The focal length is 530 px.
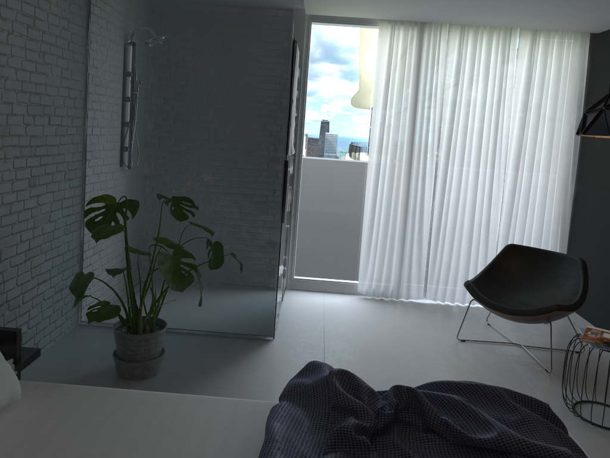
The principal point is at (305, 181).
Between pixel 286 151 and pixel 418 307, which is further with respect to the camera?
pixel 418 307

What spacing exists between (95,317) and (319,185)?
8.14 feet

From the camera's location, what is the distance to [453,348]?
12.5 ft

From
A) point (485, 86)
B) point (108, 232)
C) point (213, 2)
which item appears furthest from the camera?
point (485, 86)

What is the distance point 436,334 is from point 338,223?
1.36 m

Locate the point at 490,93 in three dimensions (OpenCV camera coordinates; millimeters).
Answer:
(1638, -782, 4646)

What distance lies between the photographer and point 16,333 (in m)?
2.49

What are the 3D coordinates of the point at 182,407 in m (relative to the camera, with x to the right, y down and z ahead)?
(-0.45, 0.84, 1.95)

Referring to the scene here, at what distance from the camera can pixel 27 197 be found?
2.97m

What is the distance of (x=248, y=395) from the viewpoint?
9.64 ft

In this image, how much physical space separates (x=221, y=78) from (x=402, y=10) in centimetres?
159

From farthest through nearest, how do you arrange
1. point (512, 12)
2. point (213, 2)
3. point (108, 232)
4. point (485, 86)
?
point (485, 86) > point (512, 12) > point (213, 2) > point (108, 232)

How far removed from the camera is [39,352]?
263 cm

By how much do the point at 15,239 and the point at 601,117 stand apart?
10.5ft

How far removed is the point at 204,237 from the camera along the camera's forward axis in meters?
3.68

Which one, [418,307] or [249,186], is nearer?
[249,186]

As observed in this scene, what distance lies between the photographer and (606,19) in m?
3.99

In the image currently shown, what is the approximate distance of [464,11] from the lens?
4.03m

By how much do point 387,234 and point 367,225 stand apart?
0.64 feet

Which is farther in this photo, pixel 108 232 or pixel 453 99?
pixel 453 99

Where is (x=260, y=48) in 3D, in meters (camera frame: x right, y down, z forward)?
(-0.30, -0.90, 3.54)

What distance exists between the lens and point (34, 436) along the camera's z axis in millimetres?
1714

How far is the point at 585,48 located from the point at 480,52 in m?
0.90
